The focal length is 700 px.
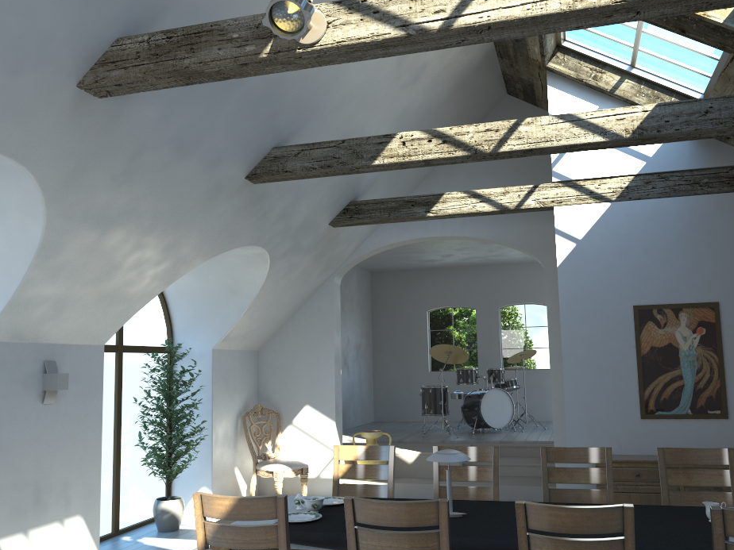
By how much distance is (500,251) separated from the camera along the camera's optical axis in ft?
38.7

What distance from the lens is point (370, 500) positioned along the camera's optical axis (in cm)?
305

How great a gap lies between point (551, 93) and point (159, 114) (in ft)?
13.6

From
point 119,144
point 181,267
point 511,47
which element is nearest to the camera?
point 119,144

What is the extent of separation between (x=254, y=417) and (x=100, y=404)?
275 centimetres

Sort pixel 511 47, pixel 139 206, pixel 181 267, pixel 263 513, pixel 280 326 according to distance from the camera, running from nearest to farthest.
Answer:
1. pixel 263 513
2. pixel 139 206
3. pixel 181 267
4. pixel 511 47
5. pixel 280 326

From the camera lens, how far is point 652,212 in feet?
21.7

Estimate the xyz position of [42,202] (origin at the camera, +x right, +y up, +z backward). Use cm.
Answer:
(-195, 43, -428)

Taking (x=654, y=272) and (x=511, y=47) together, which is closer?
(x=654, y=272)

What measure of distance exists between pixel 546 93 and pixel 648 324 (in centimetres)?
281

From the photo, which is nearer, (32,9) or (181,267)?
(32,9)

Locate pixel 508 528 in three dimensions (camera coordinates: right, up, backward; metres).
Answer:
(0.72, -1.28, -3.54)

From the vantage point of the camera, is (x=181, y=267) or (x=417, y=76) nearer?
(x=181, y=267)

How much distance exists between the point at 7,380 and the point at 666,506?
174 inches

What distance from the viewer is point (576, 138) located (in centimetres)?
495

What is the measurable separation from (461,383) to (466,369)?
0.79 feet

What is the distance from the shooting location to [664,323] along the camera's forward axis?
21.2ft

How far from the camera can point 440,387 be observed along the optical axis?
1112 centimetres

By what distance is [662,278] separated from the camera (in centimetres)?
651

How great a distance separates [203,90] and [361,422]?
928 cm

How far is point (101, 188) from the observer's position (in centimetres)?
455

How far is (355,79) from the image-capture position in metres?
5.75

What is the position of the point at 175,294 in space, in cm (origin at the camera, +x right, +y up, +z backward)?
(-213, -22, -786)
